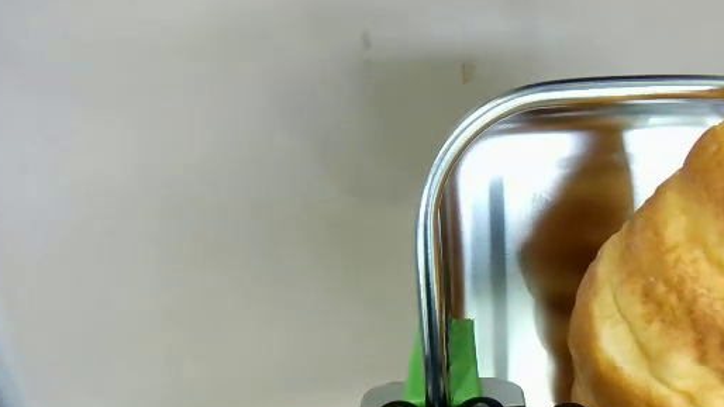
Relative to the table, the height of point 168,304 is 0 centimeters.
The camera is 29 centimeters above the table.
